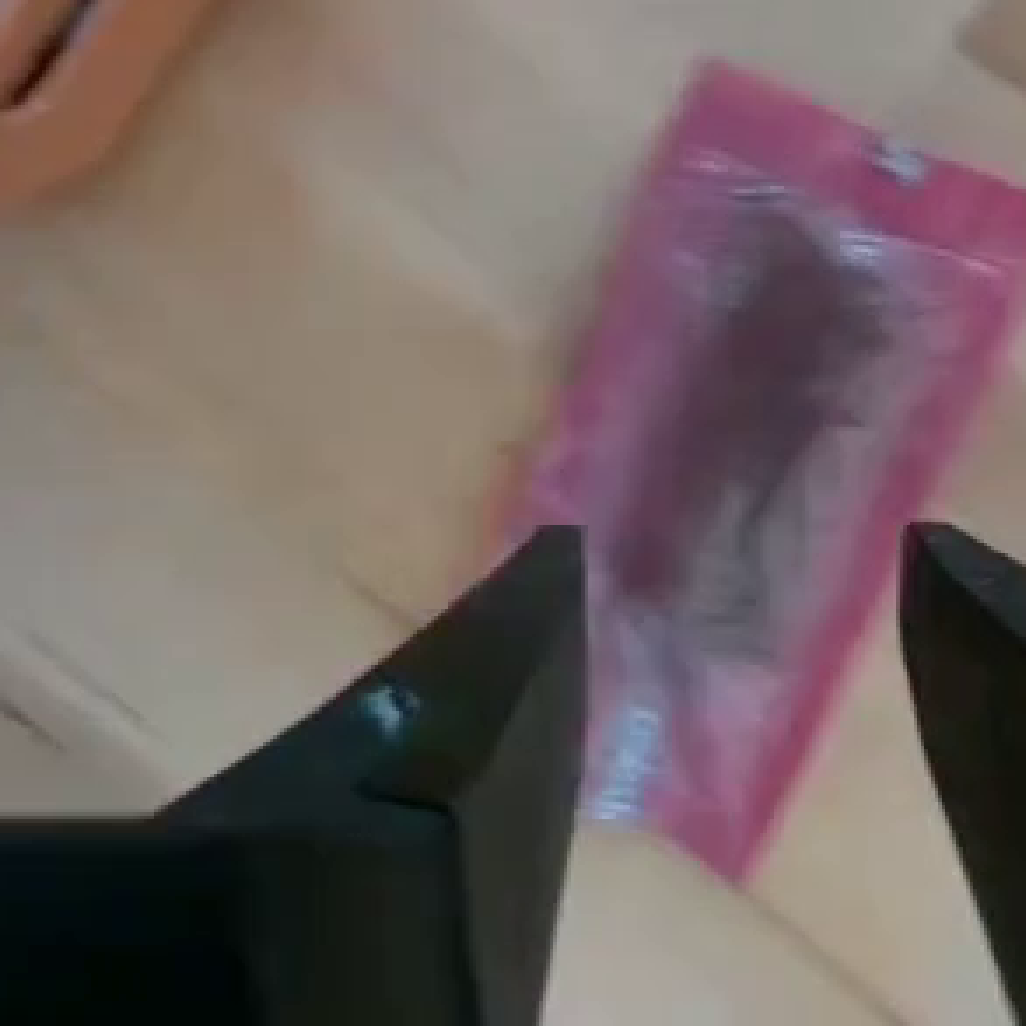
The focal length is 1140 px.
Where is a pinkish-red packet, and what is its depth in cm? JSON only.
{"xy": [772, 435], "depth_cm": 16.6}
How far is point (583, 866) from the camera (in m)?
0.184
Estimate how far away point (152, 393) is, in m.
0.173
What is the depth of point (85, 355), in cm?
17.3
